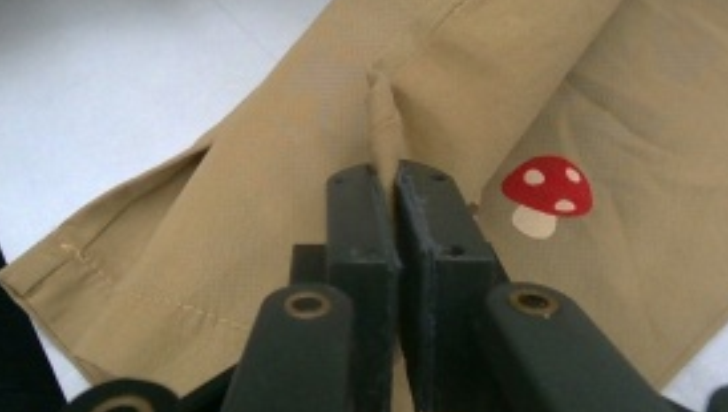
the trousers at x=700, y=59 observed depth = 0.183 meters
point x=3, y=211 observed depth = 0.184 meters
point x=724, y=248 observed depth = 0.154 meters
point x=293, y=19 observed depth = 0.218 meters
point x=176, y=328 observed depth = 0.154 meters
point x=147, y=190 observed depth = 0.178 meters
